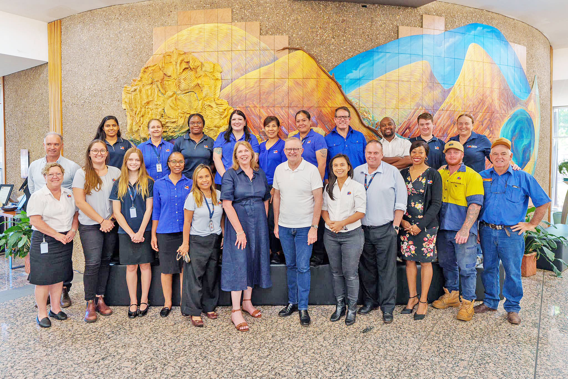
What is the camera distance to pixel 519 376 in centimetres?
216

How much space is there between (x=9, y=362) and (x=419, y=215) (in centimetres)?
339

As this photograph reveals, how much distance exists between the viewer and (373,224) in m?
2.95

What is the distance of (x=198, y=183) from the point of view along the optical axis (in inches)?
114

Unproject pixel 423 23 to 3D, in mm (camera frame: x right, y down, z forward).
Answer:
(2032, -2415, 4781)

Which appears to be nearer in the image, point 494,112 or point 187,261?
point 187,261

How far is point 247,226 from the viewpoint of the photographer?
2.92 m

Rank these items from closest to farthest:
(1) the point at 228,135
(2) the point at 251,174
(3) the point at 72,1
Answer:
(2) the point at 251,174, (1) the point at 228,135, (3) the point at 72,1

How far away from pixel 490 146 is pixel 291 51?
2.78 metres

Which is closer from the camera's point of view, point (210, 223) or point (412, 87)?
point (210, 223)

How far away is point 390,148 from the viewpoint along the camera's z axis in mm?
3859

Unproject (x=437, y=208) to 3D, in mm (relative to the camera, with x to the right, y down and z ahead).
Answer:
(1368, 165, 2916)

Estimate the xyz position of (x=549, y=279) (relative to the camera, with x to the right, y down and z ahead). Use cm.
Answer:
(336, 113, 415)

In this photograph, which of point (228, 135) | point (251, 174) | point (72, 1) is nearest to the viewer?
point (251, 174)

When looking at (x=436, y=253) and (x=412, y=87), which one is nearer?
(x=436, y=253)

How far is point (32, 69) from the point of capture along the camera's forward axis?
5.68 m

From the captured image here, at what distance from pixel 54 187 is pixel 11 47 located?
12.3ft

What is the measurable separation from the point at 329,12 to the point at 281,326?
161 inches

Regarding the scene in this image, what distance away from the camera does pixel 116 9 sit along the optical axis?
4.80 meters

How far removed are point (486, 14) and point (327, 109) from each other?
3154mm

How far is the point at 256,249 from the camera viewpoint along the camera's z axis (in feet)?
9.82

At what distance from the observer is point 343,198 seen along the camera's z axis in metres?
2.85

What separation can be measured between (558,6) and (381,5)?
9.69 ft
